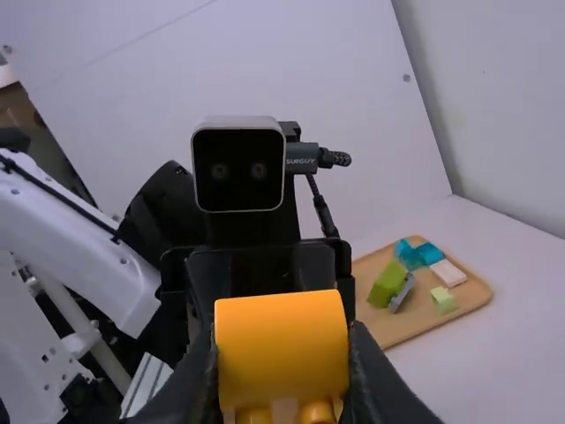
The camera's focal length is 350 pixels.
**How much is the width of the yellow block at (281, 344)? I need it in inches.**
About 1.2 in.

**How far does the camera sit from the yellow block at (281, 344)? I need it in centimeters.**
It's about 8.1 cm away.

